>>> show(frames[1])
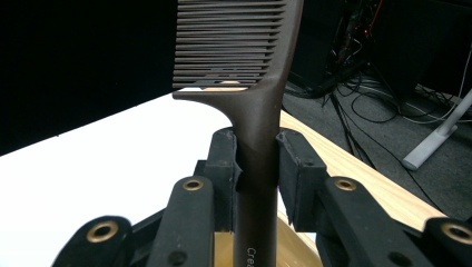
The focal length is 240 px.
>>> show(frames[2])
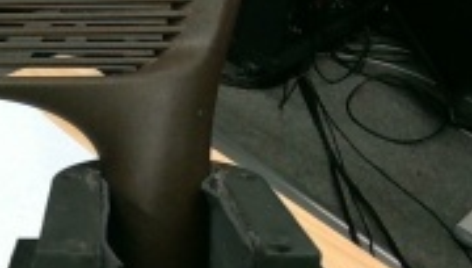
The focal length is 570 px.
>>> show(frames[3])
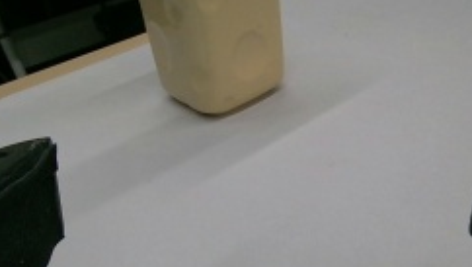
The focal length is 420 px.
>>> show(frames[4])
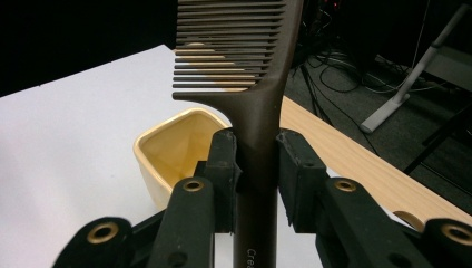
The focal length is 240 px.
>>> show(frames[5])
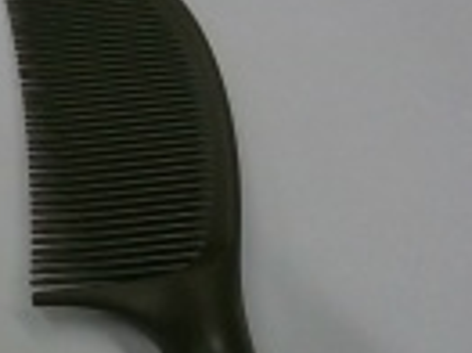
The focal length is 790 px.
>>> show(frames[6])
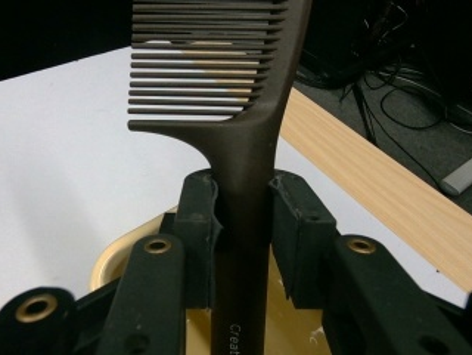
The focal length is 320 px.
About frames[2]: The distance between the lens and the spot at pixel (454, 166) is 156 cm.
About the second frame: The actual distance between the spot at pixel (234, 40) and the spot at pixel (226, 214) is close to 166 cm.
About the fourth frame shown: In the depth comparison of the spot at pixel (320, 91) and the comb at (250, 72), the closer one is the comb at (250, 72).
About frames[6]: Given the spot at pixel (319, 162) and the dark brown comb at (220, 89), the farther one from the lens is the spot at pixel (319, 162).
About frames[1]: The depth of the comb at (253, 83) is 9 cm.
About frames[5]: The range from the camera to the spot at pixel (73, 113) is 20 cm.
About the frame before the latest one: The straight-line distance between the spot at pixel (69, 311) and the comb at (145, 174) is 4 cm.
